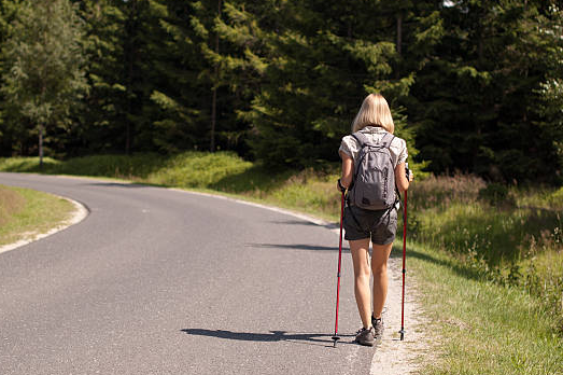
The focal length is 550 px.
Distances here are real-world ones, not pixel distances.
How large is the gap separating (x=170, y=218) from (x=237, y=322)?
9.63 metres

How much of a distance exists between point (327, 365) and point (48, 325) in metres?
2.89

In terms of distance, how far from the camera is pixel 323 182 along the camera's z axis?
23.7 m

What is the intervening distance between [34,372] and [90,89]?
45.2 m

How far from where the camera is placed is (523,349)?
519 cm

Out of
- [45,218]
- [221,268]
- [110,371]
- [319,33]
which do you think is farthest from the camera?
[319,33]

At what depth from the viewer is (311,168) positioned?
25.2 metres

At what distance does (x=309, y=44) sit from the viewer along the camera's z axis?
25.4 metres

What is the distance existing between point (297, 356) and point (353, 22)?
70.8 feet

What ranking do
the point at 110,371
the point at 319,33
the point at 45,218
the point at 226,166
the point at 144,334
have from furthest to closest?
the point at 226,166
the point at 319,33
the point at 45,218
the point at 144,334
the point at 110,371

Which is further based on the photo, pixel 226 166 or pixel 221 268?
pixel 226 166

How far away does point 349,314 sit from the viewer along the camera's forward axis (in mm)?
6282

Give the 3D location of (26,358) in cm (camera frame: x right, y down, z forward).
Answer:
(-215, 144, 471)

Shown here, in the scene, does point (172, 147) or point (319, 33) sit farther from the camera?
point (172, 147)

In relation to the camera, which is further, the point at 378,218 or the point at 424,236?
the point at 424,236

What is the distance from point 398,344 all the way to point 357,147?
1.91 metres

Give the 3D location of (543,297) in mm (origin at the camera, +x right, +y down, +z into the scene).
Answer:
(3956, 1667, 8427)

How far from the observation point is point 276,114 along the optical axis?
27.0 meters

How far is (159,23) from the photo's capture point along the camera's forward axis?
3785cm

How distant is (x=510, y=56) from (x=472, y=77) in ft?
8.30

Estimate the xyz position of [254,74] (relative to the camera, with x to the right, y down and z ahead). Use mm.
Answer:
(-1637, -6844, 33627)

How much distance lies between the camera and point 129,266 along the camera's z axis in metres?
8.77

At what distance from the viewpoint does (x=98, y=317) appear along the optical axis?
599 centimetres
